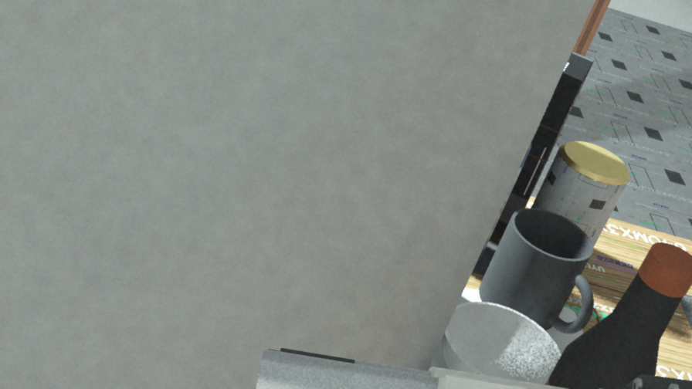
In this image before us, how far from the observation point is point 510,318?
0.790m

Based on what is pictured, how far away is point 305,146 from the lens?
371 millimetres

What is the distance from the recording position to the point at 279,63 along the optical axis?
1.057 feet

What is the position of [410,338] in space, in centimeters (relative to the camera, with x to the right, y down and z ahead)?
(4.5, 10.1, 65.8)

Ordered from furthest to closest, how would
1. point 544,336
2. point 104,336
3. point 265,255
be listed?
point 544,336 > point 265,255 > point 104,336

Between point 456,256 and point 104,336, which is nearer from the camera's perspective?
point 104,336

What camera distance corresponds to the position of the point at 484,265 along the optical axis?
3.001 feet

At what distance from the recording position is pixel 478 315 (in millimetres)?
789

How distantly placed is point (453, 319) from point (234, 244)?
1.423 feet

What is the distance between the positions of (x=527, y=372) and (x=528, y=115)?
0.865ft

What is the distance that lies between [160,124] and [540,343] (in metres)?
0.558

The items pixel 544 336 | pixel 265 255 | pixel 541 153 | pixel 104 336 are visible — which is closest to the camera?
pixel 104 336

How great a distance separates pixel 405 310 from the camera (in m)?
0.610

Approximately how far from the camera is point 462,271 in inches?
26.63

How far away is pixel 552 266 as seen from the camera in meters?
0.804

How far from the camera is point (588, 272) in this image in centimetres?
95.8

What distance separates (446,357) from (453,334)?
1.69 inches

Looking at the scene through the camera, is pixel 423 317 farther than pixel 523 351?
No

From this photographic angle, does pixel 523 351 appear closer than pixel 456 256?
No

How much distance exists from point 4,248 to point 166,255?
7.8 cm

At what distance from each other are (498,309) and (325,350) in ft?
0.989

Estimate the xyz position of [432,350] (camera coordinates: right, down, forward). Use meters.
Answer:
(0.068, 0.122, 0.733)

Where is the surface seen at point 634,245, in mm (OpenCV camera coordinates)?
(317, 56, 1033)
